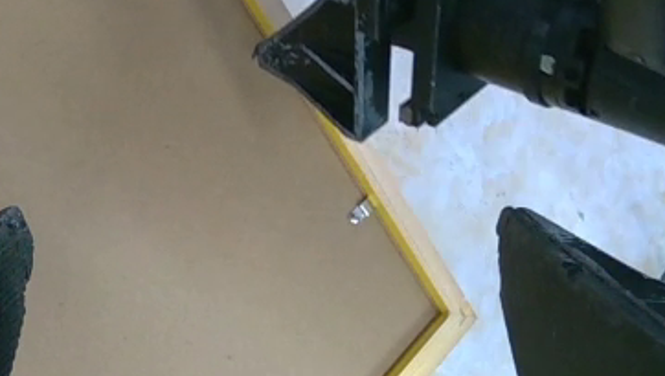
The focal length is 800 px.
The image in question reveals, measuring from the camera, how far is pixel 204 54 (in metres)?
0.402

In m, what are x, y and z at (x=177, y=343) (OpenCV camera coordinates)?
(-0.073, 0.073, 0.373)

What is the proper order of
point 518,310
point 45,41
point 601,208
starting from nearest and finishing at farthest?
point 518,310 → point 45,41 → point 601,208

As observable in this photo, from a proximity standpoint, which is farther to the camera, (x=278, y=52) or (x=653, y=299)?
(x=278, y=52)

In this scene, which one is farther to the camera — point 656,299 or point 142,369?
point 142,369

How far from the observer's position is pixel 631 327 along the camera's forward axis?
0.324 feet

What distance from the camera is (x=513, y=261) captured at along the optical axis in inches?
5.56

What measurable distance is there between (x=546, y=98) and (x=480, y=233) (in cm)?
21.2

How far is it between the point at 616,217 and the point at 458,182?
6.12 inches

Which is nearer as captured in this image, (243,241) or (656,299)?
(656,299)

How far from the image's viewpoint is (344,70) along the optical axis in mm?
349

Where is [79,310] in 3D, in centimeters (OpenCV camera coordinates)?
(-11.2, 5.4, 34.7)

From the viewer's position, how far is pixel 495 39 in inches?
11.80

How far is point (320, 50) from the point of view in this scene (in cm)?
35.3

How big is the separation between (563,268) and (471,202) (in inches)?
15.34

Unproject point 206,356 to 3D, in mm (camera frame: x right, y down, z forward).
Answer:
(-61, 80, 381)

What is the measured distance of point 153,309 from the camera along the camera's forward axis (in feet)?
1.205

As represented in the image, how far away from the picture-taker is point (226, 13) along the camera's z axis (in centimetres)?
41.4

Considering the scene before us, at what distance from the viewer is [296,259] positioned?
420 millimetres

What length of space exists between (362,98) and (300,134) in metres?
0.103

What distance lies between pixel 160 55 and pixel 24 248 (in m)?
0.260

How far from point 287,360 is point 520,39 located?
20.3cm

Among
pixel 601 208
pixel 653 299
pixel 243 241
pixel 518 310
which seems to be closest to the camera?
pixel 653 299
